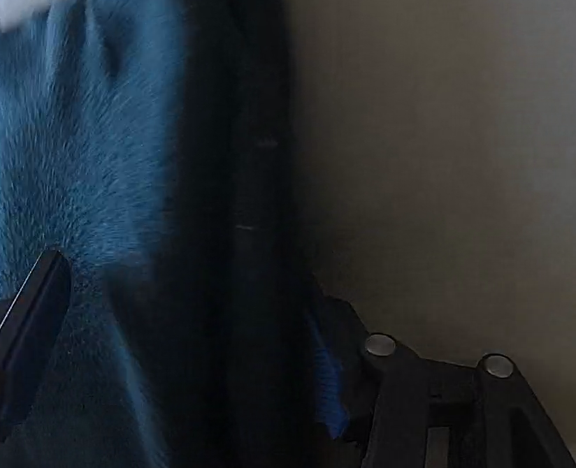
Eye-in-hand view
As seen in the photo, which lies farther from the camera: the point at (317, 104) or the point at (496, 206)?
Of the point at (317, 104) and the point at (496, 206), the camera is farther from the point at (317, 104).
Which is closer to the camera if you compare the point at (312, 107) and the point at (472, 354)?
Between the point at (312, 107) and the point at (472, 354), the one closer to the camera is the point at (472, 354).
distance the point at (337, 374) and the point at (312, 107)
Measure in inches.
The direct distance between the point at (337, 374) and the point at (312, 107) works out to 3.5 inches.
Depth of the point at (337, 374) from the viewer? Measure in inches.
The camera is separated from the point at (337, 374) by 3.4 inches.
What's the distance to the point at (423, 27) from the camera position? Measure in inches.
The camera is separated from the point at (423, 27) by 4.8 inches.
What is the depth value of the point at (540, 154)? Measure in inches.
The camera sees the point at (540, 154) at a depth of 4.2 inches.
